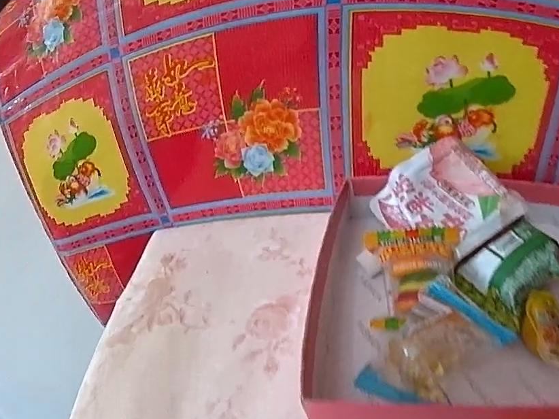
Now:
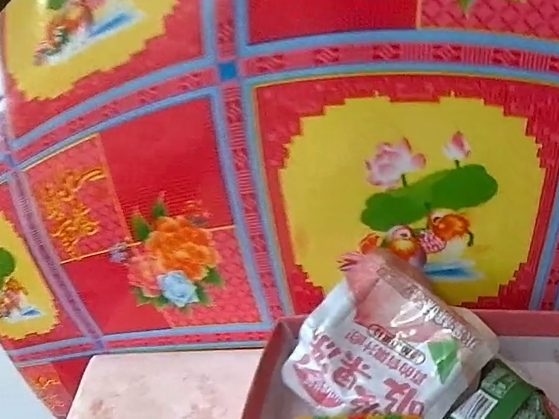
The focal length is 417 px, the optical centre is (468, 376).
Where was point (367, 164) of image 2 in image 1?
[427, 70]
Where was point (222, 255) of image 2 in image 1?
[304, 131]
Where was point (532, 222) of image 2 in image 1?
[538, 118]
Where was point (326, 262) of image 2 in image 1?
[386, 139]
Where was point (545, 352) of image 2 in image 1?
[548, 218]
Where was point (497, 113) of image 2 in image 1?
[518, 42]
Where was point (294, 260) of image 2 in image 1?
[361, 137]
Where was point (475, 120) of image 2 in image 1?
[503, 46]
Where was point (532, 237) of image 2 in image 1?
[538, 130]
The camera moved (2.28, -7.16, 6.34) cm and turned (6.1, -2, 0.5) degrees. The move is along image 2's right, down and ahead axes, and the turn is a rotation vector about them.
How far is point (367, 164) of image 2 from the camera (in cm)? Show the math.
Same point in image 1: (427, 70)
Lens distortion: too large to triangulate
Depth by eye ~ 15.3 cm
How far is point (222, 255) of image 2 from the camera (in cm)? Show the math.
Same point in image 1: (304, 131)
Lens distortion: too large to triangulate
Depth by eye ~ 17.3 cm
